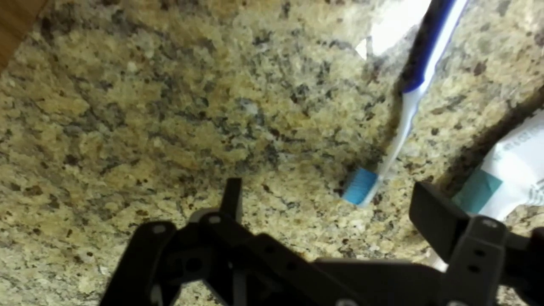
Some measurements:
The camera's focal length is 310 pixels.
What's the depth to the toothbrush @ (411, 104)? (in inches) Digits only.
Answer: 6.3
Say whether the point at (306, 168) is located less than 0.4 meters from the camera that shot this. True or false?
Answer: True.
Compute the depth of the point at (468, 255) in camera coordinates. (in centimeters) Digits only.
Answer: 9.0
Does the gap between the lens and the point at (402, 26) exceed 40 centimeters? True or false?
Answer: False.
